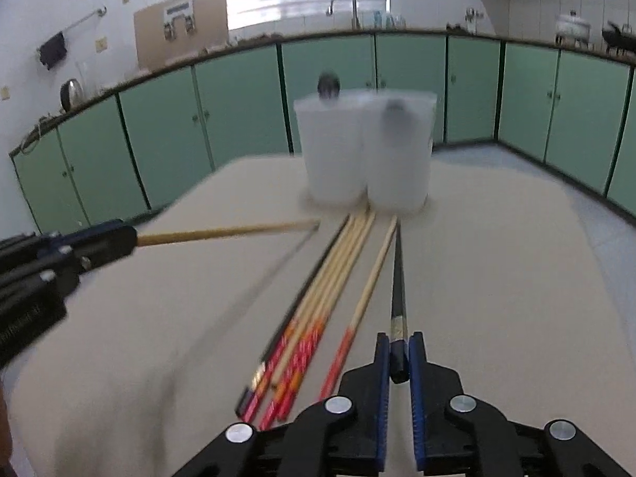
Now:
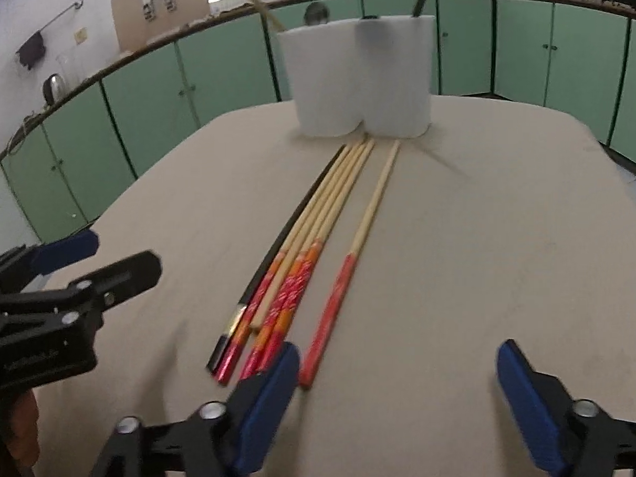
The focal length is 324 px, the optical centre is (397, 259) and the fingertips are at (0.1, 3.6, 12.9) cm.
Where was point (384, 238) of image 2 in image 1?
[377, 314]
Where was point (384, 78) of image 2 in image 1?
[387, 157]
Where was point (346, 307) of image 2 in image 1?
[344, 374]
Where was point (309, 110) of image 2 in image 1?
[317, 176]
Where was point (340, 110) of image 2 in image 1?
[346, 180]
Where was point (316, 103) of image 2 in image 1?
[325, 171]
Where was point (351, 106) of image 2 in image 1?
[356, 178]
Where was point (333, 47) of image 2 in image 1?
[341, 125]
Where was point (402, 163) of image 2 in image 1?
[399, 238]
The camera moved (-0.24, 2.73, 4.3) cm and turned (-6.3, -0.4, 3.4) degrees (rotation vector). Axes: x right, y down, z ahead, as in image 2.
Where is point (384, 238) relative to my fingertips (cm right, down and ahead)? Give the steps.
In image 1: (377, 314)
Lens distortion: small
Corrected for the turn = (377, 314) rotated by (6.3, 0.4, -3.4) degrees = (382, 279)
Shift in y = 279 − 238 = 41 px
Pixels from centre = 279 − 259 = 20 px
Depth = (focal length × move down − pixels from centre × move ahead) / shift = (324 × 2.73 − 20 × 4.3) / 41 = (884.52 − 86) / 41 = 798.52 / 41 = 19.5 cm
Right of the camera = (x − centre x) × depth / focal length = (384 − 397) × 19.5 / 324 = -0.8 cm
Down from the camera = (y − centre y) × depth / focal length = (238 − 259) × 19.5 / 324 = -1.3 cm
Offset = (right, down, depth) − fingertips = (-0.8, -1.3, 19.5) − (0.1, 3.6, 12.9) = (-0.9, -4.9, 6.6) cm
Would closing now pinch that exact spot? no
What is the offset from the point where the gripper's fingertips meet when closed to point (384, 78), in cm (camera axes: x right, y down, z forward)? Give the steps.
In image 1: (387, 157)
Lens distortion: too large to triangulate
Depth by eye ≈ 25.5 cm
Right of the camera ≈ -1.2 cm
Down from the camera ≈ -16.1 cm
Offset = (right, down, depth) − fingertips = (-1.2, -16.1, 25.5) − (0.1, 3.6, 12.9) = (-1.3, -19.7, 12.6) cm
Would closing now pinch that exact spot? no
